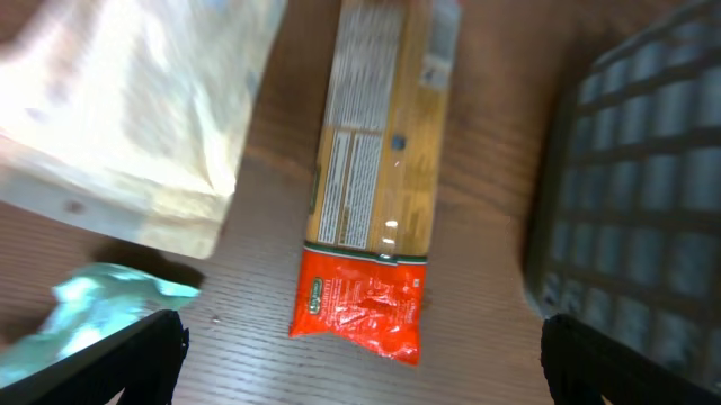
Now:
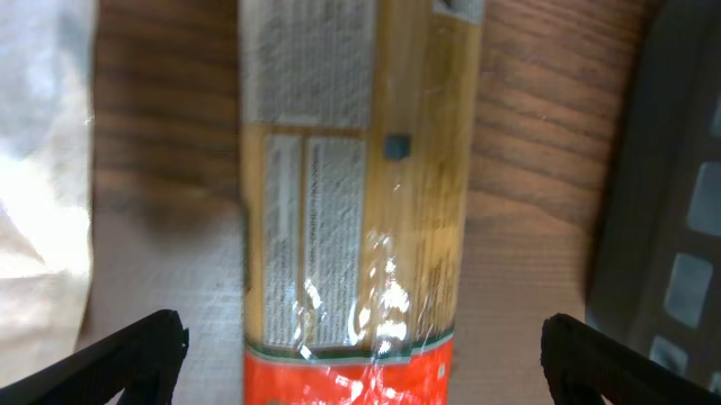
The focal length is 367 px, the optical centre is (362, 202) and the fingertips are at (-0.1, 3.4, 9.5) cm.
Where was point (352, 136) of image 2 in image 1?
[376, 135]
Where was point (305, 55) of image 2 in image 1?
[358, 96]
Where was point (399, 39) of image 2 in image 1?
[403, 93]
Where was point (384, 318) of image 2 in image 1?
[383, 236]
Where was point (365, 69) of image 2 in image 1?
[386, 104]
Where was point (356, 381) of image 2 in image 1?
[364, 270]
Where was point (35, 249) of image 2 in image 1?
[211, 179]
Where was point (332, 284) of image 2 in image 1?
[358, 211]
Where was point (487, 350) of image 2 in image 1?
[452, 294]
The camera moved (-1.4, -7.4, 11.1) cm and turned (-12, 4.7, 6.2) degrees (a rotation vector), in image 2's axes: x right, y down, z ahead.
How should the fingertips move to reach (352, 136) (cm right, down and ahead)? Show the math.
Match in image 1: (376, 135)
Lens distortion: small
With the camera's turn undone = (376, 135) rotated by (12, -4.7, -6.2) degrees = (334, 52)
Disparity in y = 52 − 136 = -84 px
Pixels from centre = 52 − 202 = -150 px
Depth = (focal length × move down − pixels from centre × move ahead) ÷ disparity = (367 × (-7.4) − (-150) × 11.1) ÷ (-84) = (-2715.8 − (-1665)) ÷ (-84) = -1050.8 ÷ (-84) = 12.5 cm
Right of the camera = (x − centre x) × depth ÷ focal length = (352 − 362) × 12.5 ÷ 367 = -0.3 cm
Down from the camera = (y − centre y) × depth ÷ focal length = (136 − 202) × 12.5 ÷ 367 = -2.2 cm
From the fingertips = (right, down, depth) − fingertips = (-0.3, -2.2, 12.5) − (-0.1, 3.4, 9.5) = (-0.2, -5.6, 3.0) cm
Between the fingers? no
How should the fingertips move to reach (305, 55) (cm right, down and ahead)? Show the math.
Match in image 1: (358, 96)
Lens distortion: small
With the camera's turn undone = (358, 96) rotated by (12, -4.7, -6.2) degrees = (309, 8)
Disparity in y = 8 − 55 = -47 px
Pixels from centre = 8 − 202 = -194 px
Depth = (focal length × move down − pixels from centre × move ahead) ÷ disparity = (367 × (-7.4) − (-194) × 11.1) ÷ (-47) = (-2715.8 − (-2153.4)) ÷ (-47) = -562.4 ÷ (-47) = 12.0 cm
Right of the camera = (x − centre x) × depth ÷ focal length = (305 − 362) × 12.0 ÷ 367 = -1.9 cm
Down from the camera = (y − centre y) × depth ÷ focal length = (55 − 202) × 12.0 ÷ 367 = -4.8 cm
From the fingertips = (right, down, depth) − fingertips = (-1.9, -4.8, 12.0) − (-0.1, 3.4, 9.5) = (-1.8, -8.2, 2.5) cm
Between the fingers? no
